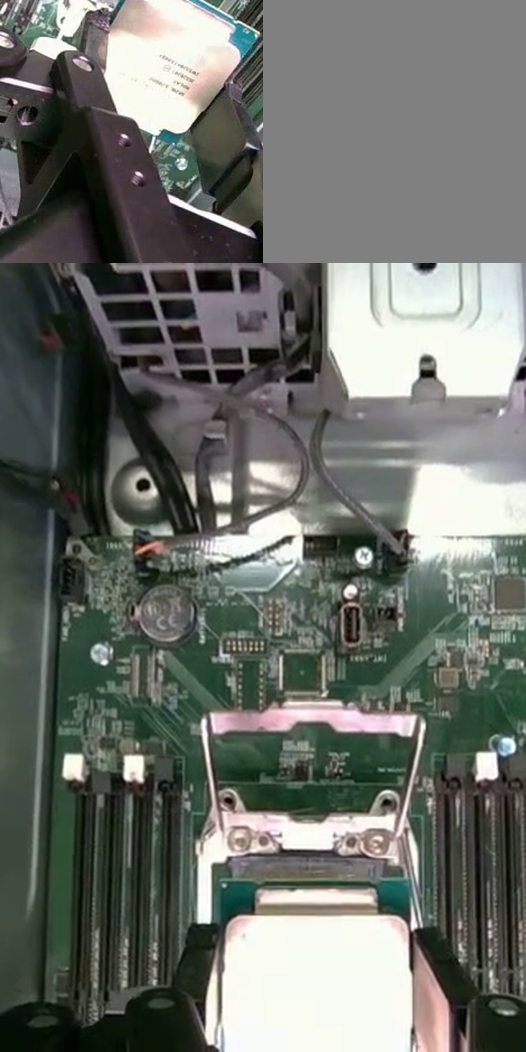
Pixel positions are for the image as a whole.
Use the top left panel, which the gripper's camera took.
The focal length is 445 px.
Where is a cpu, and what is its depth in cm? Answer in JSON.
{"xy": [169, 60], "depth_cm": 14.3}
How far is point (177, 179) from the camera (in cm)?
28.1
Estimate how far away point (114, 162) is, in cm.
7.8
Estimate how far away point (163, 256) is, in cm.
6.5
